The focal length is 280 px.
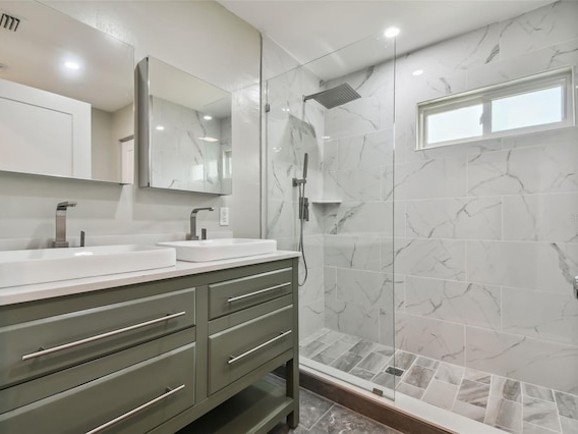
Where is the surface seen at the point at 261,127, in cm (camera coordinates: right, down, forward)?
(-22, -69, 220)

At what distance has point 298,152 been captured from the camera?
8.09 feet

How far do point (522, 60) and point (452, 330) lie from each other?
2041mm

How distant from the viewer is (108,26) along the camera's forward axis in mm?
1336

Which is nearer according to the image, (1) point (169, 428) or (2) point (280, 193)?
(1) point (169, 428)

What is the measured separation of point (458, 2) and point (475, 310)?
217 centimetres

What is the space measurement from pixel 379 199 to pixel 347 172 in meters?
0.36

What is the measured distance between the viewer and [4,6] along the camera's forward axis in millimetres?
1052

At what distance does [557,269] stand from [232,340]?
2.14 m

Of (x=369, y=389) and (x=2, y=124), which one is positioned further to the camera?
(x=369, y=389)

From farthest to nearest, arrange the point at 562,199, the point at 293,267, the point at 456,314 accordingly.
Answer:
1. the point at 456,314
2. the point at 562,199
3. the point at 293,267

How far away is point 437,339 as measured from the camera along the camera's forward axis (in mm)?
2307

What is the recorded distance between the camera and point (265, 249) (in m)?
1.52

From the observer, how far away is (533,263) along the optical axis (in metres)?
1.99

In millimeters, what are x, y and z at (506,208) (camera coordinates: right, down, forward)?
(1564, -62, 2086)

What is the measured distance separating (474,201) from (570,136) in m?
0.65

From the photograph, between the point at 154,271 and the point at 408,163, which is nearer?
the point at 154,271

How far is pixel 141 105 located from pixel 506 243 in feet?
8.37

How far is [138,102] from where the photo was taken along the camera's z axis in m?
1.48

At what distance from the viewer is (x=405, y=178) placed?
249 centimetres

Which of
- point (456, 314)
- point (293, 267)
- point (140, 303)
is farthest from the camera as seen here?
point (456, 314)

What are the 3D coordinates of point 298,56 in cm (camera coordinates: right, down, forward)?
(8, -143, 253)

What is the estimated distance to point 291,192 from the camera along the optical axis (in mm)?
2431
